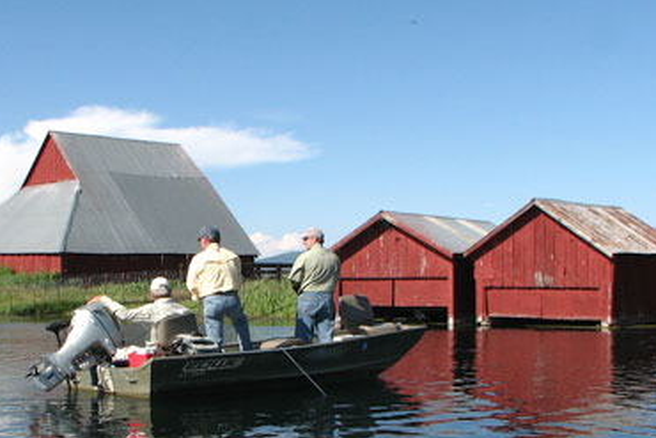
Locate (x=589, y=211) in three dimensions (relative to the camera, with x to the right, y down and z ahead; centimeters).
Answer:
(942, -21, 3788)

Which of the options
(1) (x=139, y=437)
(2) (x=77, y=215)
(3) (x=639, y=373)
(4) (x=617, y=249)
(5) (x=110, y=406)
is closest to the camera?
(1) (x=139, y=437)

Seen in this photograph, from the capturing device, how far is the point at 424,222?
3930 cm

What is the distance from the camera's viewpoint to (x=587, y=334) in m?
33.5

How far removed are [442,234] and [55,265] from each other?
22.9m

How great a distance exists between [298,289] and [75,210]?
41405 millimetres

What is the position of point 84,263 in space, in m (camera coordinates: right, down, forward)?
(-13.06, 2.36, 53.27)

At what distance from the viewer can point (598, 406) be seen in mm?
15572

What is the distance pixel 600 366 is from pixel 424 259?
15262mm

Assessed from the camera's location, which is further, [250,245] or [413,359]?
[250,245]

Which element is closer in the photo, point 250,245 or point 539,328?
point 539,328

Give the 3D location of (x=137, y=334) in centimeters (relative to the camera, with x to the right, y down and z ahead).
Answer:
(-305, 184, 1591)

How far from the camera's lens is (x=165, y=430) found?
1311cm

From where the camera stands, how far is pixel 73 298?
4425 centimetres

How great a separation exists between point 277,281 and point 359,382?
29.7m

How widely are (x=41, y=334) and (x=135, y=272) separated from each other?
22300 mm

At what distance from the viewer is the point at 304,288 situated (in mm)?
16722

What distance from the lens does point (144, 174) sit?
63.6 meters

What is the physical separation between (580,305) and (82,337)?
77.2 ft

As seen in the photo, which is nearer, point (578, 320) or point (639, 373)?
point (639, 373)

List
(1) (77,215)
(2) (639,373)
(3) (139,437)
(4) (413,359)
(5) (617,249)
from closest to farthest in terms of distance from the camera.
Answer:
(3) (139,437) < (2) (639,373) < (4) (413,359) < (5) (617,249) < (1) (77,215)

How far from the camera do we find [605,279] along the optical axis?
113 feet

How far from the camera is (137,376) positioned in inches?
577
